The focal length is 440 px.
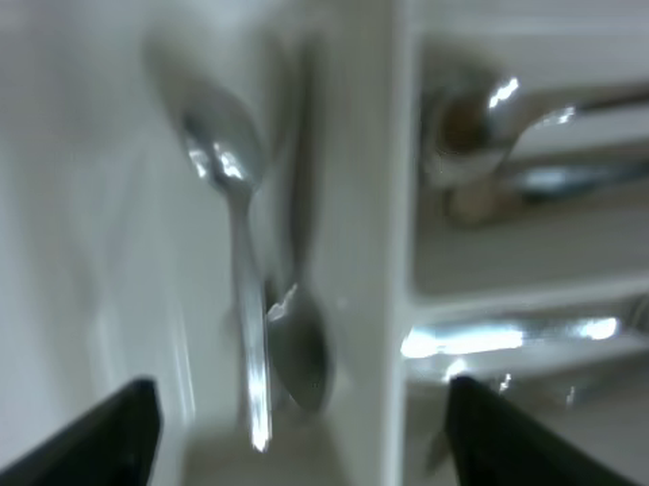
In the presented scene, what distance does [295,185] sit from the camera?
0.531 feet

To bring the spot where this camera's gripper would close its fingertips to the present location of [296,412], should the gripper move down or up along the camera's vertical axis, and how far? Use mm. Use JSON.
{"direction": "down", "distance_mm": 39}

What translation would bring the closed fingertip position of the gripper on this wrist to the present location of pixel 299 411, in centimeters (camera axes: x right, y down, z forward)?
(-0.6, 3.8, 9.2)

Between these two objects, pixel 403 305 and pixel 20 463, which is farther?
pixel 403 305

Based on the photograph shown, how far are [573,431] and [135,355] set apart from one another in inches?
8.00

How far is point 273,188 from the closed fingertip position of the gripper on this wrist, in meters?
0.09

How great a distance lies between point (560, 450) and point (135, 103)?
14.4 cm

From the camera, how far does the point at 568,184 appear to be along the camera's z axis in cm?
18.9

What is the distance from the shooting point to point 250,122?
155 mm

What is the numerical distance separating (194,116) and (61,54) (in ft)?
0.14

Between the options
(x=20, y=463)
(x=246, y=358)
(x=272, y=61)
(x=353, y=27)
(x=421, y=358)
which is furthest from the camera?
(x=421, y=358)

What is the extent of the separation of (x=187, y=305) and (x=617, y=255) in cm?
19.2

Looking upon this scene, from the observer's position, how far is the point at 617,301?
8.45 inches

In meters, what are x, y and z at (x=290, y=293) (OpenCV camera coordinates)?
(-0.014, 0.020, 0.172)

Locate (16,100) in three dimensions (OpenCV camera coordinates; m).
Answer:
(-0.097, -0.045, 0.134)

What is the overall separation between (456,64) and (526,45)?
0.03 meters

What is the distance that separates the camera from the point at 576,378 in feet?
0.72

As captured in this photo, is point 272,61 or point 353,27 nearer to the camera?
point 353,27

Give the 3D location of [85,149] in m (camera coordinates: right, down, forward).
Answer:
(-0.079, -0.031, 0.142)

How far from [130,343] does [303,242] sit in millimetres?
76

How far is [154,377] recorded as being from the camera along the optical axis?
0.17m

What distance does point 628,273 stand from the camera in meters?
0.21

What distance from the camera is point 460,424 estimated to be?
89mm

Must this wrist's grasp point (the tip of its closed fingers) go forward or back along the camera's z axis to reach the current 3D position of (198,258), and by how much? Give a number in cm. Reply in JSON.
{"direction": "forward", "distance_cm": 6.6}

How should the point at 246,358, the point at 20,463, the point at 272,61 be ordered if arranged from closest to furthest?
1. the point at 20,463
2. the point at 272,61
3. the point at 246,358

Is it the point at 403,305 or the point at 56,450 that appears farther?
the point at 403,305

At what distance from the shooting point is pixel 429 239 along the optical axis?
0.18 metres
